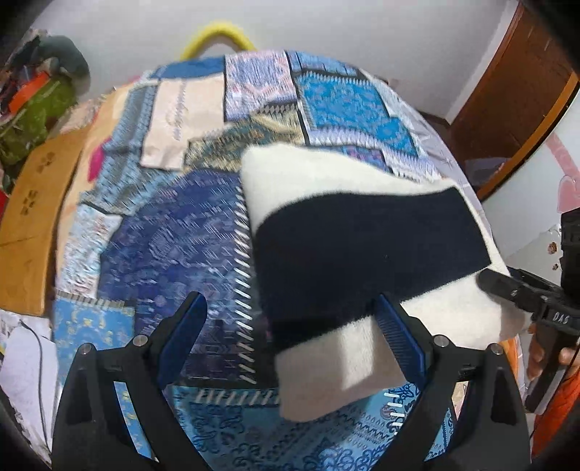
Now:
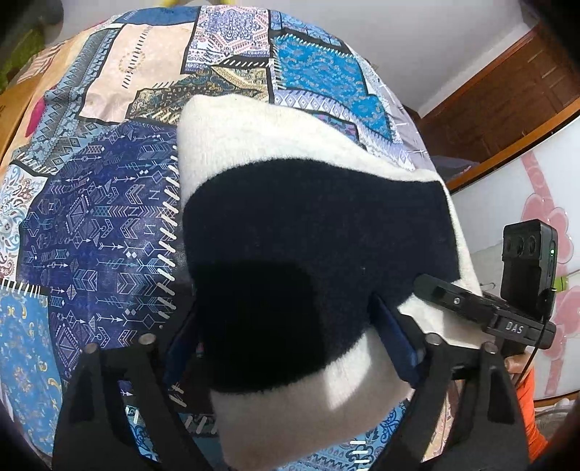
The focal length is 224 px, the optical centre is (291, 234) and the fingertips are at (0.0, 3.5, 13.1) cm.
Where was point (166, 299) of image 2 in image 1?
[243, 301]
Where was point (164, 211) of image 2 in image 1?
[237, 238]
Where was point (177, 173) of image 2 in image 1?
[244, 209]
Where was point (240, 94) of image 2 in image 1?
[281, 140]
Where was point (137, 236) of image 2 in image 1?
[217, 257]
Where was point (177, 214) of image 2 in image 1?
[249, 239]
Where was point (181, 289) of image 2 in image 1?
[255, 294]
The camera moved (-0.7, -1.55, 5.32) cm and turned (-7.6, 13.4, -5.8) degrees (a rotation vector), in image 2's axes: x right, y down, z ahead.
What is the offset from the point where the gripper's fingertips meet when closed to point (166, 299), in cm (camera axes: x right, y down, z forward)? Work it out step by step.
Match in image 1: (243, 301)
Lens distortion: too large to triangulate
Depth ≈ 13.2 cm
Right of the camera ≈ -8.6 cm
Down from the camera ≈ 4.5 cm
Offset = (right, down, depth) - fingertips = (-8.6, 4.5, 13.2) - (0.0, 3.5, 13.1) = (-8.6, 1.0, 0.1) cm
Would closing now pinch that exact spot? no
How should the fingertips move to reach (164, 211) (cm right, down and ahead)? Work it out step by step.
Match in image 1: (237, 238)
Lens distortion: too large to triangulate
Depth ≈ 14.6 cm
Right of the camera ≈ -9.4 cm
Down from the camera ≈ -1.7 cm
Offset = (right, down, depth) - fingertips = (-9.4, -1.7, 14.6) - (0.0, 3.5, 13.1) = (-9.4, -5.2, 1.5) cm
Would closing now pinch that exact spot? no
